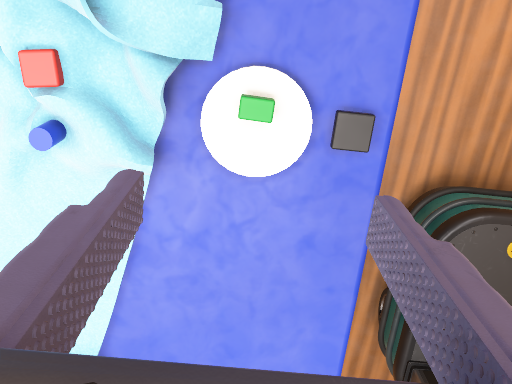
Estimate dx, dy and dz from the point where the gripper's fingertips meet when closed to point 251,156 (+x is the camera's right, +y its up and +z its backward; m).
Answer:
(-0.005, 0.040, -0.221)

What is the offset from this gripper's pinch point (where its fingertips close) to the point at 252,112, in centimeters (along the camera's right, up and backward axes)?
(-0.4, 7.5, -19.3)

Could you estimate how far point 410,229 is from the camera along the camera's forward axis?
6.72 inches

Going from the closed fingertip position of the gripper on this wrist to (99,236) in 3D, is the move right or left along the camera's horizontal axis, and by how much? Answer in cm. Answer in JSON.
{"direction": "left", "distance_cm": 4.9}

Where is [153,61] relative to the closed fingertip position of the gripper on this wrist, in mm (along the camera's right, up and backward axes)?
(-85, 115, -178)

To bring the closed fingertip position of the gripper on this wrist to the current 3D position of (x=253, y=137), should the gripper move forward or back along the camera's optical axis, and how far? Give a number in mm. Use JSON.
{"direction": "forward", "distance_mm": 216}

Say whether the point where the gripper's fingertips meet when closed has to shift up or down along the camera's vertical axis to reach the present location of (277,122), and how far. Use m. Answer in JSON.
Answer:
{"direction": "up", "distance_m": 0.069}

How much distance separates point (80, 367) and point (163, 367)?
0.042 ft

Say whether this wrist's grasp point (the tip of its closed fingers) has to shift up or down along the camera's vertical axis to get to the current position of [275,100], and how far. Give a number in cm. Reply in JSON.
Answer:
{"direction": "up", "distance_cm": 8.8}

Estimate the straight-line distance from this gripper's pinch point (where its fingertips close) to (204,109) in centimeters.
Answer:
22.7

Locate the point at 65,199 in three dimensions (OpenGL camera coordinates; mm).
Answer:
(-182, -7, -446)

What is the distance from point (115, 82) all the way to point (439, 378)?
1.187 ft

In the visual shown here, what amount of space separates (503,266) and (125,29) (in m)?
0.984

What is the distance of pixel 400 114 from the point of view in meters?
1.204

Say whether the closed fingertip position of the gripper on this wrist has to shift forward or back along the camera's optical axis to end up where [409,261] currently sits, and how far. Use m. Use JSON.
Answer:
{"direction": "back", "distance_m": 0.048}

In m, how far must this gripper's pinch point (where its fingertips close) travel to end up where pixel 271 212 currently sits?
0.249

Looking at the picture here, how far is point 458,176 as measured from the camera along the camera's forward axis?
126.0 cm

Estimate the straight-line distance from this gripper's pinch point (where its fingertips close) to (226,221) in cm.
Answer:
25.4

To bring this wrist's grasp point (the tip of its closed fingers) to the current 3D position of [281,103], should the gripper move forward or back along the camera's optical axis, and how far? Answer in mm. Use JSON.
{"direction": "forward", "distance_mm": 206}

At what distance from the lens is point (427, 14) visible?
112.4 cm
